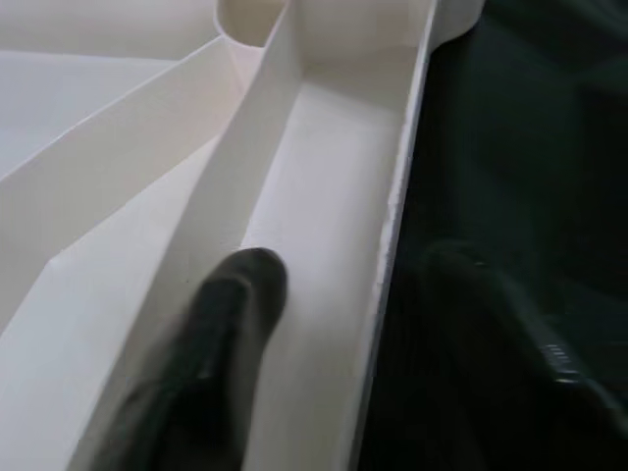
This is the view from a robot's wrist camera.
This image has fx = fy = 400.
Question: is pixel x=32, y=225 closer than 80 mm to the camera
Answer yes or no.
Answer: no

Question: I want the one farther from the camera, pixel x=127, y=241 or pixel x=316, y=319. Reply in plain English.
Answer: Pixel x=127, y=241 is more distant.

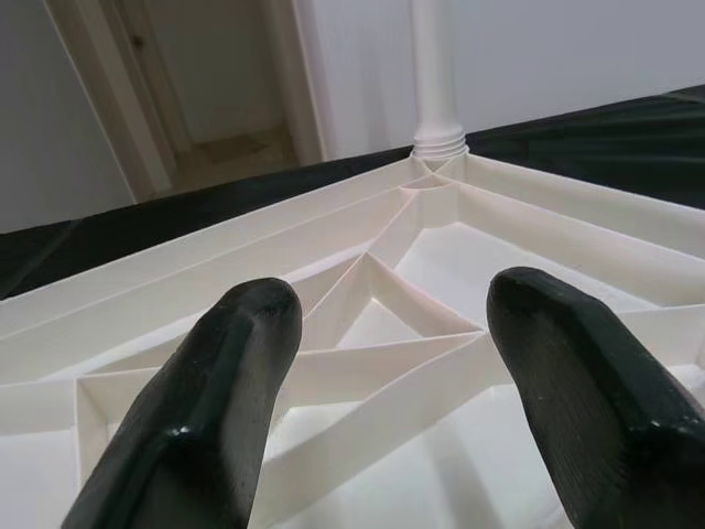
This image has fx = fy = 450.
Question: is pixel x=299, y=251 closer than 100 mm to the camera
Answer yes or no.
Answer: no

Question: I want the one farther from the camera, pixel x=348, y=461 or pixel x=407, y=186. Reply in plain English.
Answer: Pixel x=407, y=186 is more distant.

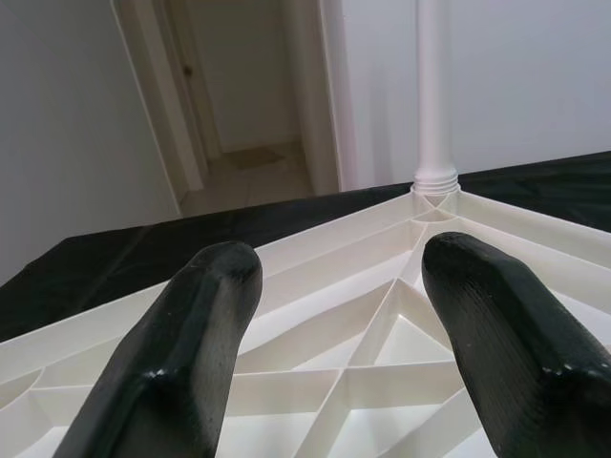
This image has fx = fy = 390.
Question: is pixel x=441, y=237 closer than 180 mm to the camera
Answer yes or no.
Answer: yes

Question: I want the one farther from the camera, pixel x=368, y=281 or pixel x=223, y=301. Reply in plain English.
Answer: Pixel x=368, y=281 is more distant.

